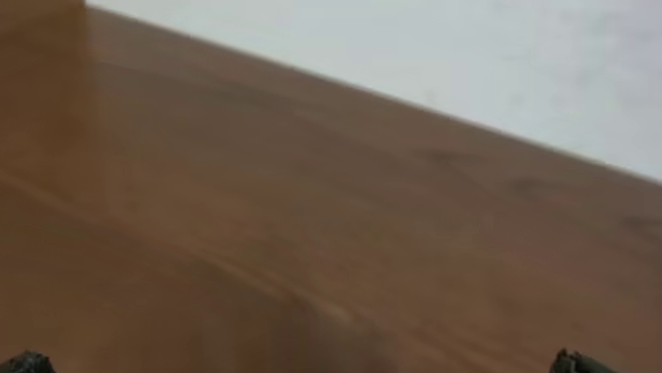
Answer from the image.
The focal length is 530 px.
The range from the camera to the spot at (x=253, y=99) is 59.5cm.
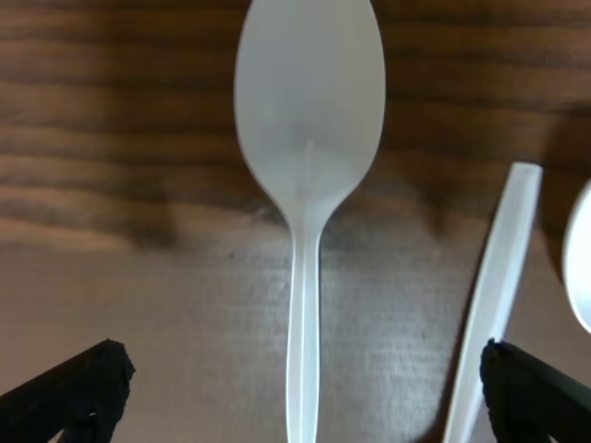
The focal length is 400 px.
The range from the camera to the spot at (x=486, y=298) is 12.3cm.
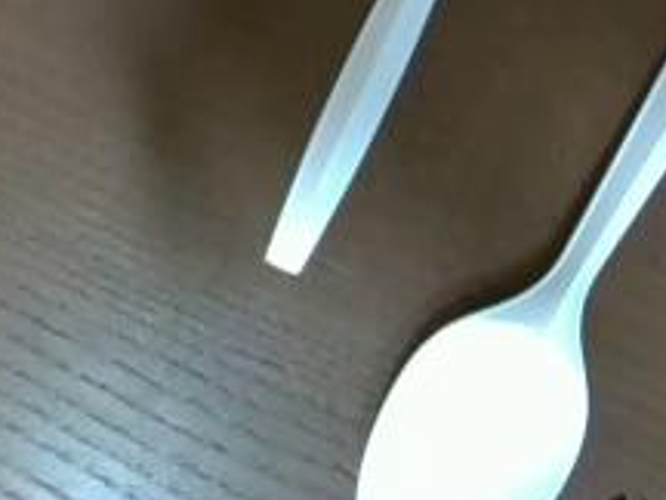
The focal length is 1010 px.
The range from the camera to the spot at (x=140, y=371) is 21.5cm.
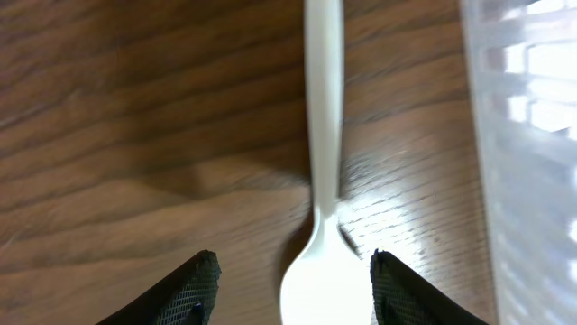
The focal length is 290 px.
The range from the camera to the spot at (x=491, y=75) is 10.1cm.
